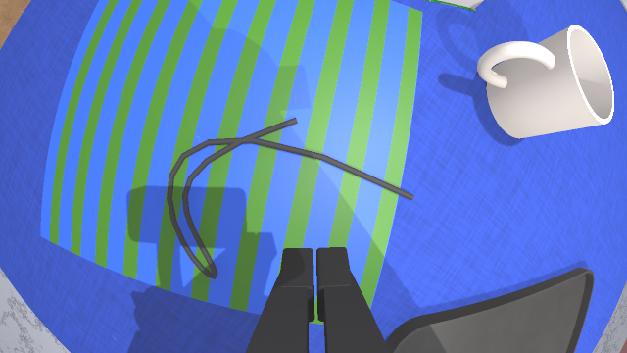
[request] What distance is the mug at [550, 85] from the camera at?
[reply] 12.0 cm
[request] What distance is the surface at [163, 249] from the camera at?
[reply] 15.9 cm
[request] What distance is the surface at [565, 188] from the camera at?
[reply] 19.3 cm
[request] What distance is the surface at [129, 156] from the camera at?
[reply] 15.7 cm
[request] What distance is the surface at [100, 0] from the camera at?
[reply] 15.3 cm
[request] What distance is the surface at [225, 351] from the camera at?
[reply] 16.2 cm
